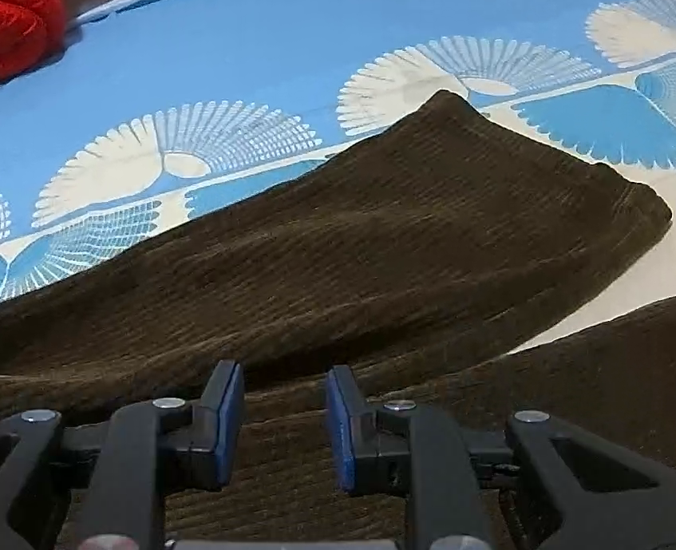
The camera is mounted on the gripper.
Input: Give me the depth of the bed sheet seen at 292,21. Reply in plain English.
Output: The bed sheet seen at 292,21 lies at roughly 73.1 cm from the camera.
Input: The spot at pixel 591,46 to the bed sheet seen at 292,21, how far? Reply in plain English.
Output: The actual distance between the spot at pixel 591,46 and the bed sheet seen at 292,21 is close to 38.3 cm.
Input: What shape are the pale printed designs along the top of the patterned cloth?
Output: Fan-like, roughly semicircular
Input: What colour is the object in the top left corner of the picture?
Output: Red
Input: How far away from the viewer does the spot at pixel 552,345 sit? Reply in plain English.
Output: The spot at pixel 552,345 has a depth from the camera of 31.0 cm.
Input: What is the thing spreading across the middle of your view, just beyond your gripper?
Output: A brown ribbed garment or cloth
